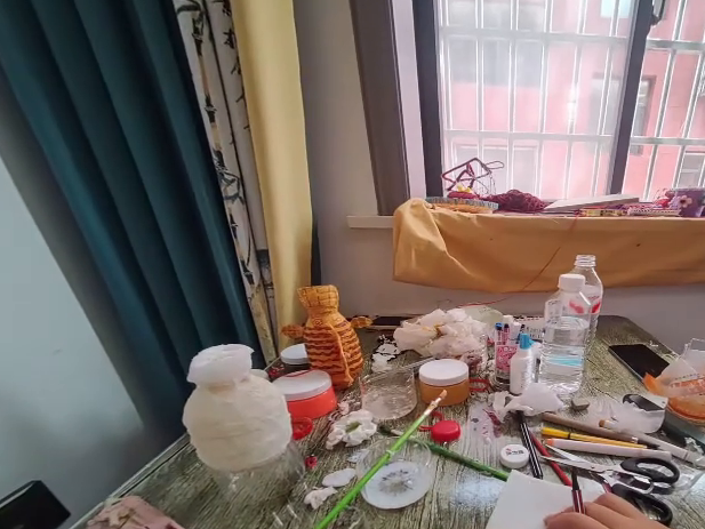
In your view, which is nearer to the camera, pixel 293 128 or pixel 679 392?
pixel 679 392

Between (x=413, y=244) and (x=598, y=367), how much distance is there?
0.413 m

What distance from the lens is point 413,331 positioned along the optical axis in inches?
21.27

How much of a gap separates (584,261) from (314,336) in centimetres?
41.0

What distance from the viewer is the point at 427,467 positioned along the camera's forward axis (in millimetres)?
328

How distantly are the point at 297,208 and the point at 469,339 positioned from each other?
40.3 centimetres

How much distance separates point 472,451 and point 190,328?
0.518m

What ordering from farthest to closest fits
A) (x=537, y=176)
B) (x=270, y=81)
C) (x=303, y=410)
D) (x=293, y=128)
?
(x=537, y=176)
(x=293, y=128)
(x=270, y=81)
(x=303, y=410)

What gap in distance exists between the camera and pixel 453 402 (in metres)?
0.435

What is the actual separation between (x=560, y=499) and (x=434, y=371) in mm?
232

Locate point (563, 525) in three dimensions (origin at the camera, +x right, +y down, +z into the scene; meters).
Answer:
(0.132, 0.240, 0.190)

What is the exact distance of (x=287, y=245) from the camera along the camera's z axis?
67.4 centimetres

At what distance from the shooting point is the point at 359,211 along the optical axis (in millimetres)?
780

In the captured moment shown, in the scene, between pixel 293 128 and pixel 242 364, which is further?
pixel 293 128

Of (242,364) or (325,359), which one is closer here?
(242,364)

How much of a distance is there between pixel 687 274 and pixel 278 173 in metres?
0.784

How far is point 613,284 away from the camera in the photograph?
2.124 ft

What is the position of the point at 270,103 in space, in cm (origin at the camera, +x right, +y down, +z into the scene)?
(-8.8, -27.4, 60.8)

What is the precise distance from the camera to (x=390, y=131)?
71.8 centimetres

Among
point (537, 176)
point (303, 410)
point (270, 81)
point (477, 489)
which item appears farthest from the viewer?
point (537, 176)

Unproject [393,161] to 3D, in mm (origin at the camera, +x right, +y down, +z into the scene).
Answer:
(80, -248, 733)

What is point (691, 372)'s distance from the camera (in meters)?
0.293

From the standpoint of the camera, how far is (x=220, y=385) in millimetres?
316
